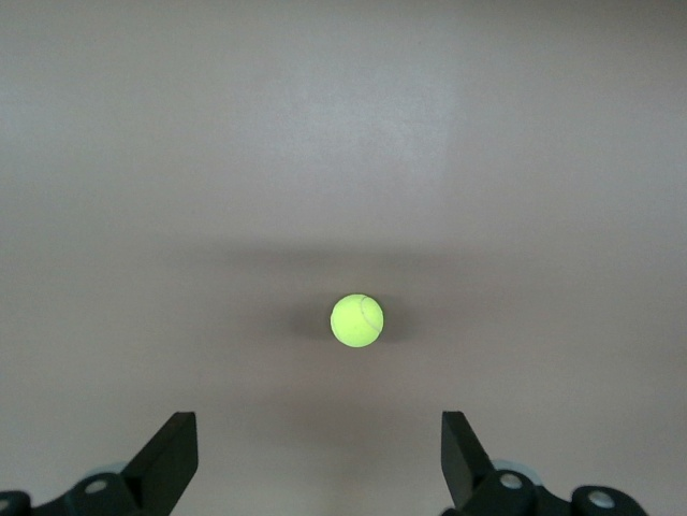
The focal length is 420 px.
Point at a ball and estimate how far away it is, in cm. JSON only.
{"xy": [356, 320], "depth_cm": 47.1}
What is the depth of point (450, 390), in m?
0.57
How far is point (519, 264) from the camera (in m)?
0.53
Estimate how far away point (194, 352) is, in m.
0.56
